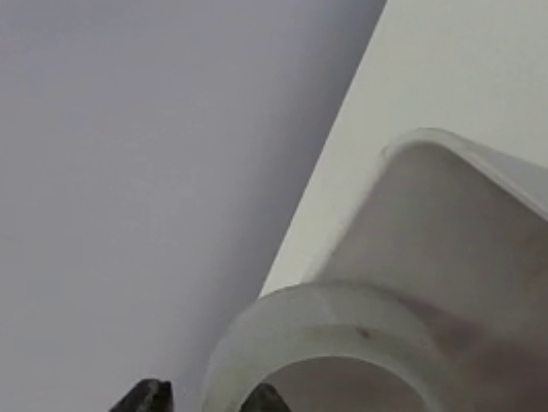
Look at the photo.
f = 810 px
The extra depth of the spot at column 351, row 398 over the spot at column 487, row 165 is 1.4 in.
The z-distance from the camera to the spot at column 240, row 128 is 15.0 in.
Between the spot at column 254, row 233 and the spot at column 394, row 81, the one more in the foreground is the spot at column 394, row 81.
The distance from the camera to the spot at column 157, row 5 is 13.3 in.
